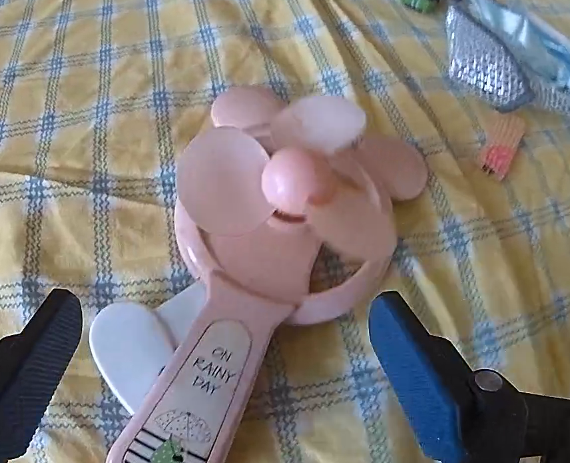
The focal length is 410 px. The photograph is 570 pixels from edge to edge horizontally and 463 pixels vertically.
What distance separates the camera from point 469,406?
73mm

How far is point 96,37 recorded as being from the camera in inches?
7.98

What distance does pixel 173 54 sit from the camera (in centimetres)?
20.0

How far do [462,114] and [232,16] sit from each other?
0.477 ft

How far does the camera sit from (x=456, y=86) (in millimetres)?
221

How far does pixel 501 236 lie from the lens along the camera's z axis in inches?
6.96

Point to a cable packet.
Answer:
(555, 48)

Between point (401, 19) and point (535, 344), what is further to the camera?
point (401, 19)

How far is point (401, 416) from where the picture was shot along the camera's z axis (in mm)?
134

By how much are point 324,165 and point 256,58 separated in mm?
101

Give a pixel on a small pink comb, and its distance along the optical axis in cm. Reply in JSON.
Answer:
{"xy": [501, 145], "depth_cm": 19.5}

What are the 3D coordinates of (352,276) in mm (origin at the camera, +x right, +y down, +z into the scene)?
(25, 17, 149)

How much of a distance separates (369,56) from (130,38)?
0.453ft

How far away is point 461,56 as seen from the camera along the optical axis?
0.661 feet

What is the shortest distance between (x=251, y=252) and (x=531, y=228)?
0.143 metres

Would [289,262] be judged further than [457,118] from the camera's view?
No

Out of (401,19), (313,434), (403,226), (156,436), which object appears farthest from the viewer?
(401,19)

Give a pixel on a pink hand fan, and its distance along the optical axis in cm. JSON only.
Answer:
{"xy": [282, 188], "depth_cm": 13.1}

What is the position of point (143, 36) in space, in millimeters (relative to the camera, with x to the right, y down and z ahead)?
(-79, -111, 206)

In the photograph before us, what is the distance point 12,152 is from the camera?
0.162 meters

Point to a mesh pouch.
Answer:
[481, 62]
